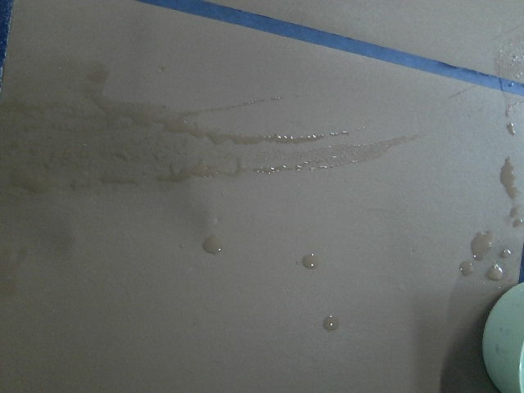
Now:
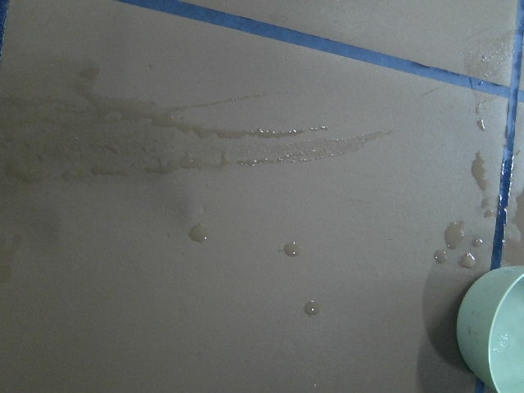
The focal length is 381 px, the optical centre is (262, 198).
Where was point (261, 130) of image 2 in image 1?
[279, 136]
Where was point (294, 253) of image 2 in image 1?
[312, 265]
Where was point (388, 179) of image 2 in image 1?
[412, 187]
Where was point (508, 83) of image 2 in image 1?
out of view
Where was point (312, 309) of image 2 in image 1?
[331, 324]
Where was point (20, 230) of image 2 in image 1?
[25, 242]
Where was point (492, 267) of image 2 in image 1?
[520, 279]
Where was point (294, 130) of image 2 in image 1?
[313, 135]
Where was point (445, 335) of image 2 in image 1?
[470, 351]
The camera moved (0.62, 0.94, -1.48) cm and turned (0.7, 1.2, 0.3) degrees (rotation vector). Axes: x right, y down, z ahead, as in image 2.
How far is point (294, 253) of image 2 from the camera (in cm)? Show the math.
In image 1: (312, 265)
Lens distortion: small
Without the rotation = (312, 265) rotated by (-0.7, -1.2, -0.3) degrees = (304, 269)
Disparity in y = 269 - 253 = 16 px
Pixels from centre = 269 - 198 = 71 px
Depth = (focal length * move down - pixels from centre * move ahead) / disparity = (381 * 0.94 - 71 * (-1.48)) / 16 = (358.14 - (-105.08)) / 16 = 463.22 / 16 = 29.0 cm
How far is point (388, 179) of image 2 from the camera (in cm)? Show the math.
In image 1: (412, 187)
Lens distortion: small
Without the rotation = (412, 187) rotated by (-0.7, -1.2, -0.3) degrees = (403, 191)
Disparity in x = 403 - 388 = 15 px
Pixels from centre = 403 - 262 = 141 px
Depth = (focal length * move right - pixels from centre * move ahead) / disparity = (381 * 0.62 - 141 * (-1.48)) / 15 = (236.22 - (-208.68)) / 15 = 444.9 / 15 = 29.7 cm
